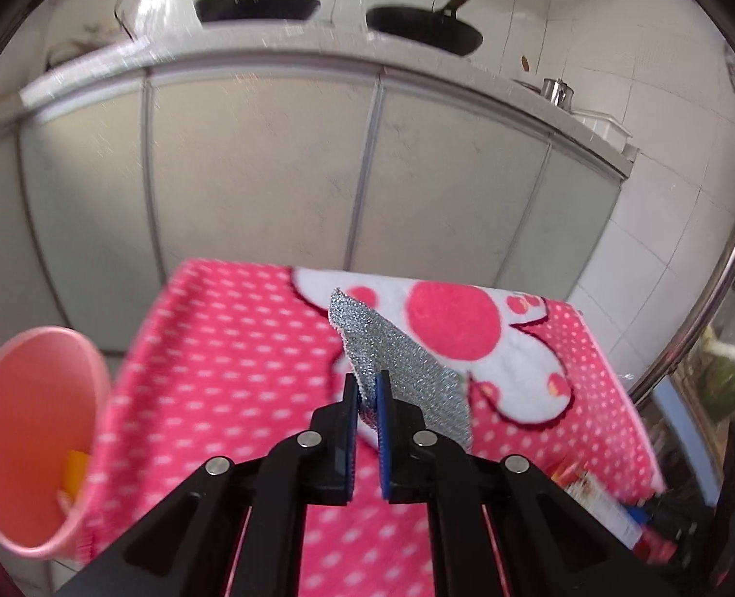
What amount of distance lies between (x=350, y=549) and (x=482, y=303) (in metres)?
0.257

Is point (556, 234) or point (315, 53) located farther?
point (556, 234)

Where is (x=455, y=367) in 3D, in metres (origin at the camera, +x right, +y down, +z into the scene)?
(0.073, 0.057, 0.236)

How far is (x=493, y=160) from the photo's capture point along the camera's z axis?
0.502 meters

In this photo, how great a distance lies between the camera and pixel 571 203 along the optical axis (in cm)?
60.1

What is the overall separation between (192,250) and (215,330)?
1.206ft

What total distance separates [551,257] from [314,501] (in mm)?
846

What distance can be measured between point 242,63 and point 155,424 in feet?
1.549

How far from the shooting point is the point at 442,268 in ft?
2.133

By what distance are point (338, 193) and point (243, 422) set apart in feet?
1.385

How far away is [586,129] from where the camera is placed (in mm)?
460

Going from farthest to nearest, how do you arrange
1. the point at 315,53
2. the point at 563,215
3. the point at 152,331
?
the point at 563,215
the point at 315,53
the point at 152,331

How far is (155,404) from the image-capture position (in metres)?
0.150

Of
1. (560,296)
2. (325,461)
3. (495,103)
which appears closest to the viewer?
(325,461)

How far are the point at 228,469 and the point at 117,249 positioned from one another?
2.021 feet

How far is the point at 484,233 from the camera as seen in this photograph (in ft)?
2.011

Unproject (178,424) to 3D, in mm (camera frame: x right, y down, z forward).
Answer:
(-120, 79, 149)

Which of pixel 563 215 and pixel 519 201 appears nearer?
pixel 519 201

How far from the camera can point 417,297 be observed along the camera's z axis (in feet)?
0.951

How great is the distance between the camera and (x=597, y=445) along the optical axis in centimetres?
18.4

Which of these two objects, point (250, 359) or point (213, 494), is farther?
point (250, 359)

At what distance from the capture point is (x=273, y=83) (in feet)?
1.148

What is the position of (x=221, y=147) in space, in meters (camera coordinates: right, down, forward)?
(-0.235, -0.245, 0.394)
